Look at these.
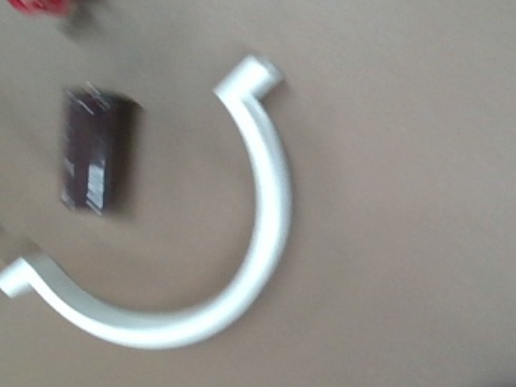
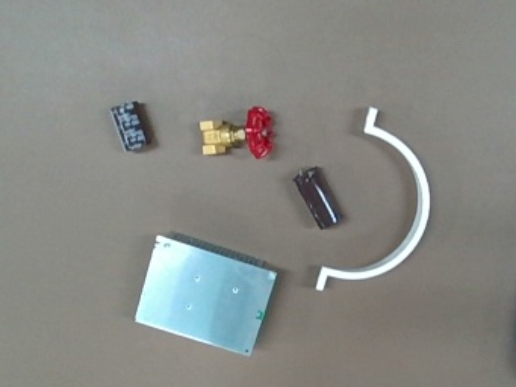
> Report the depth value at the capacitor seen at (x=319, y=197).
61.2 cm
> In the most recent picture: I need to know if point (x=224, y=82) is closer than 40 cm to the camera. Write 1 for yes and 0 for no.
0
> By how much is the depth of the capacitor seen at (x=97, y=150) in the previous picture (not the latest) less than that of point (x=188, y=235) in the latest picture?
33.4 cm
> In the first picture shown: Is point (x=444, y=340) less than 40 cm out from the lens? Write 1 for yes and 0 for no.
1
